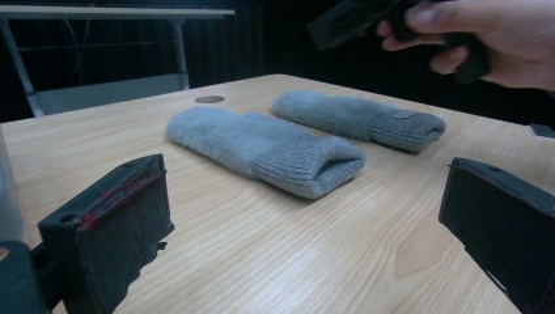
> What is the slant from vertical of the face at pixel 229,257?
90 degrees
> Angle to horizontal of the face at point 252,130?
5 degrees
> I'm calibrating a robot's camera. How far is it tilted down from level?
27 degrees
